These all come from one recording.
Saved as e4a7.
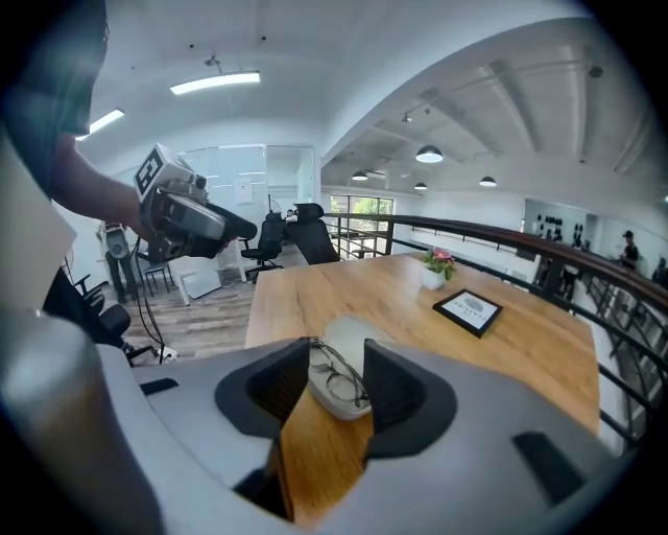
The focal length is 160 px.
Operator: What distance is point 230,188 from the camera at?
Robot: 246 cm
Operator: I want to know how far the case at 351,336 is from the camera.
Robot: 27 cm
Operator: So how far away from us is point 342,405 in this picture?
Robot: 16 cm
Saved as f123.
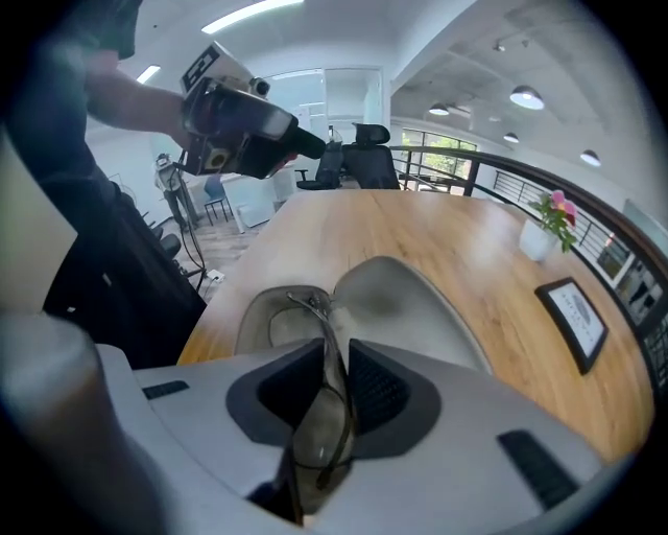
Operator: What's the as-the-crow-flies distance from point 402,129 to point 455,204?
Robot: 523 cm
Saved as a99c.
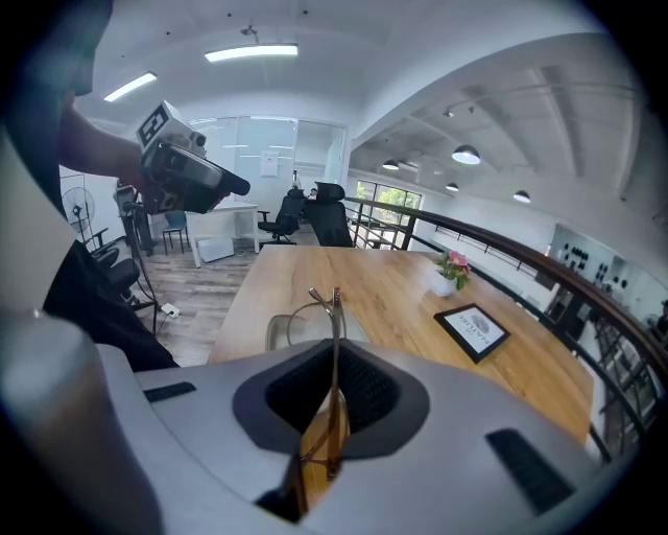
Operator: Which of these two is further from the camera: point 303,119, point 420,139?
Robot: Point 420,139
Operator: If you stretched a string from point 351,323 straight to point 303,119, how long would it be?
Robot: 345 cm
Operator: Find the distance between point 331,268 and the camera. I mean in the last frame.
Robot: 53 cm
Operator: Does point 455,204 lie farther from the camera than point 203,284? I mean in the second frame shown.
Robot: Nope
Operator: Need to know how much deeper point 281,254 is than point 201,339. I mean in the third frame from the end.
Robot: 274 cm
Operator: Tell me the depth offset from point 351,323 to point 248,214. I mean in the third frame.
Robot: 245 cm
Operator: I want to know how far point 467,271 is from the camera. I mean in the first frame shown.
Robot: 64 cm
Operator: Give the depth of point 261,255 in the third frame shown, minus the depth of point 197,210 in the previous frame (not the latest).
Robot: -226 cm
